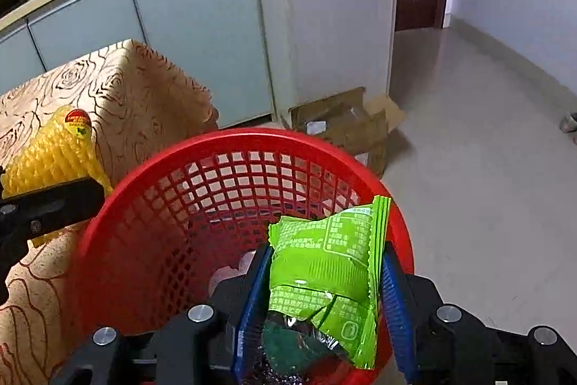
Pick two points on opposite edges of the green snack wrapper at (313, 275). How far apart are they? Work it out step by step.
True span ≈ 3.5 cm
Endpoints: (270, 272), (378, 282)
Span in the image = sqrt((378 - 270)^2 + (282 - 272)^2) = 108 px
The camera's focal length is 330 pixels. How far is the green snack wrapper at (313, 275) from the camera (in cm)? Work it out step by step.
Distance from the camera = focal length * true span / span in the image = 330 * 3.5 / 108 = 10.7 cm
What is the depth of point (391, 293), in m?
0.092
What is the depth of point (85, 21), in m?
0.700
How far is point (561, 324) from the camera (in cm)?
69.4
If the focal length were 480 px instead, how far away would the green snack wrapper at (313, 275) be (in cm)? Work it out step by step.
Distance from the camera = focal length * true span / span in the image = 480 * 3.5 / 108 = 15.6 cm
